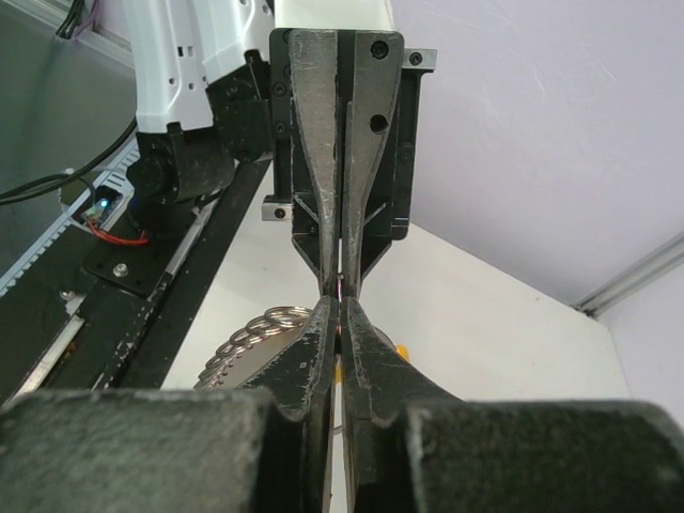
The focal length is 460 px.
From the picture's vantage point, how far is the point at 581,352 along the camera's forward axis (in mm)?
784

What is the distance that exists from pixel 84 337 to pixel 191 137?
20.7 cm

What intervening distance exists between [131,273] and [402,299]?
13.97 inches

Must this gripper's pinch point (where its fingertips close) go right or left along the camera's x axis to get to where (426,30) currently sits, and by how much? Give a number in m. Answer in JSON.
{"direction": "right", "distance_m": 0.119}

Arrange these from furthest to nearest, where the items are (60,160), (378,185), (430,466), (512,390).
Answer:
1. (512,390)
2. (60,160)
3. (378,185)
4. (430,466)

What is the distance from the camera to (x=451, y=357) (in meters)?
0.629

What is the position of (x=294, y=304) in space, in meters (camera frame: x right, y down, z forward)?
(-0.057, 0.057, 0.557)

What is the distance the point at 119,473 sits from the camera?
0.030 meters

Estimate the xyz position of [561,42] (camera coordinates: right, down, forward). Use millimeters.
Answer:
(297, -290, 615)

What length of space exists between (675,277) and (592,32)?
45.8cm

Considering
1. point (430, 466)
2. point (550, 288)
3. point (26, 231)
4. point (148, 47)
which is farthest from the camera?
point (550, 288)

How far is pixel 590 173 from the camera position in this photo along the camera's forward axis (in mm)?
741

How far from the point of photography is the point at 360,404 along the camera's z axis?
7.1cm

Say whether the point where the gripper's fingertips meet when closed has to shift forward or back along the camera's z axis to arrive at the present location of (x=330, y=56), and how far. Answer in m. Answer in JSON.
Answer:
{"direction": "forward", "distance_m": 0.049}

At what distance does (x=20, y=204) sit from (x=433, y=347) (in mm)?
509

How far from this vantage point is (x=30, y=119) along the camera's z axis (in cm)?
53.2

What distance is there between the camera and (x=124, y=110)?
613mm

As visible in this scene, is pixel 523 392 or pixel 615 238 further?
pixel 615 238

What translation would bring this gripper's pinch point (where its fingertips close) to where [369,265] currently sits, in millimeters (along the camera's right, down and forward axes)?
(14, -13, 70)

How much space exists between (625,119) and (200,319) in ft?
2.155

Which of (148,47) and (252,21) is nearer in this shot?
(252,21)

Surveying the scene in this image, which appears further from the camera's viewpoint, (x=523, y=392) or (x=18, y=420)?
(x=523, y=392)

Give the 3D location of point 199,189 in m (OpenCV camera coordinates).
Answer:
(-0.138, -0.065, 0.446)

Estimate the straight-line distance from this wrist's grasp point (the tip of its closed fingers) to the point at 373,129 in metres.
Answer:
0.089

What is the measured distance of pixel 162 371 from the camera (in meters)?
0.439

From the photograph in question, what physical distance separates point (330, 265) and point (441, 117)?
61.1 cm

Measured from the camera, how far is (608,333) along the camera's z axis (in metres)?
0.861
